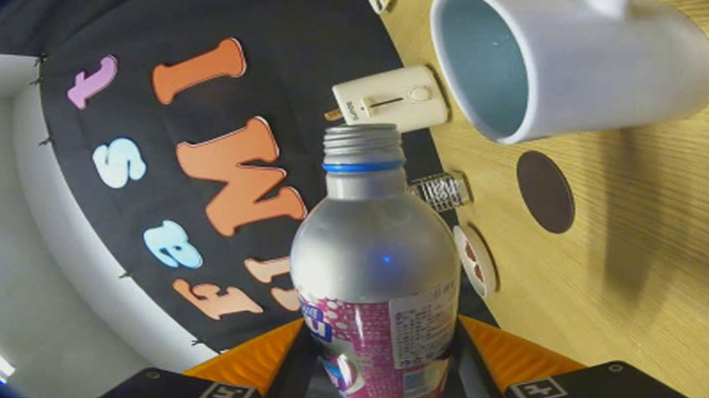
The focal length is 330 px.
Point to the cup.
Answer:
(574,69)

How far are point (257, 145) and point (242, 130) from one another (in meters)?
0.07

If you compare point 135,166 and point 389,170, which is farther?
point 135,166

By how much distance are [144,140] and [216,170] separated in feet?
0.90

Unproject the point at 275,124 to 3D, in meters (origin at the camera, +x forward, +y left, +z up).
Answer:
(0.869, 0.221, 0.238)

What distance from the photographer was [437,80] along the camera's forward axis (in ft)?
1.61

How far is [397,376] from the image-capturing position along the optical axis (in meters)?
0.11

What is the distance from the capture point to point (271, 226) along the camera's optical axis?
104.5cm

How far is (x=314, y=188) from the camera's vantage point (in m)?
0.98

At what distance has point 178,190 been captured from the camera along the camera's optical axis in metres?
0.95

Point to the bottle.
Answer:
[376, 274]

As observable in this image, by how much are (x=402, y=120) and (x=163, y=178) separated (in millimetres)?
808

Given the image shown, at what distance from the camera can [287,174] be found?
95.1 centimetres

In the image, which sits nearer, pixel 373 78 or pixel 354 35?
pixel 373 78

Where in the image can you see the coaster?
(545, 192)

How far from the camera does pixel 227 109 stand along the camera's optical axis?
83.5 cm

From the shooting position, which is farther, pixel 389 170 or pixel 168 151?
pixel 168 151

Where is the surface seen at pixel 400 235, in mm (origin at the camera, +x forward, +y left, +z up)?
(105, -15, -14)

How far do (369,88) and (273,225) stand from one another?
687mm

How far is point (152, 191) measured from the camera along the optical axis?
37.29 inches
